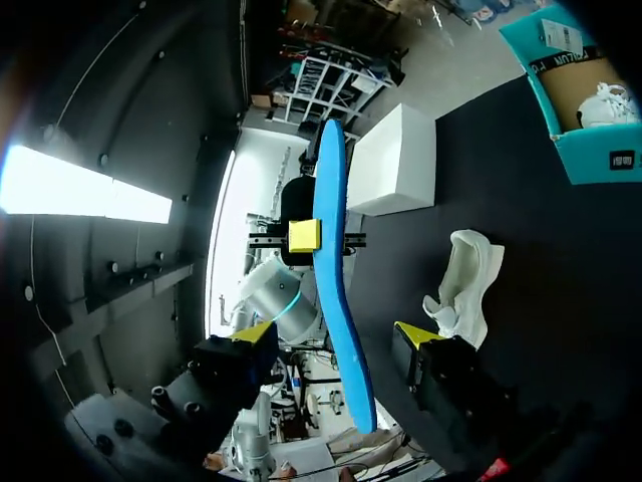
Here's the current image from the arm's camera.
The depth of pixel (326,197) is 14.1 cm.
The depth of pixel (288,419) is 316.4 cm.
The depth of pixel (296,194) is 25.5 cm.
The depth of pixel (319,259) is 15.3 cm.
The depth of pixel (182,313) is 405.6 cm.
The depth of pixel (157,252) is 286.5 cm.
